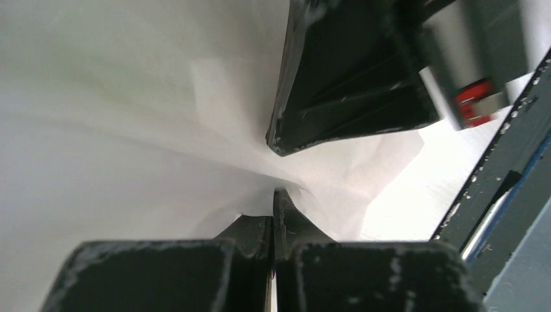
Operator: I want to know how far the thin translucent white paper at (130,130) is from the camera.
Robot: 14.7 cm
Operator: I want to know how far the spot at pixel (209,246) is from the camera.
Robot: 3.3 cm
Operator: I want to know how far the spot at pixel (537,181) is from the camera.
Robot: 28.0 cm
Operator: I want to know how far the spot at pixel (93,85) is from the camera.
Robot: 13.6 cm
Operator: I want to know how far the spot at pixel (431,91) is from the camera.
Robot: 9.7 cm
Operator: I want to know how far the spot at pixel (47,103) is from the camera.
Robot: 13.2 cm
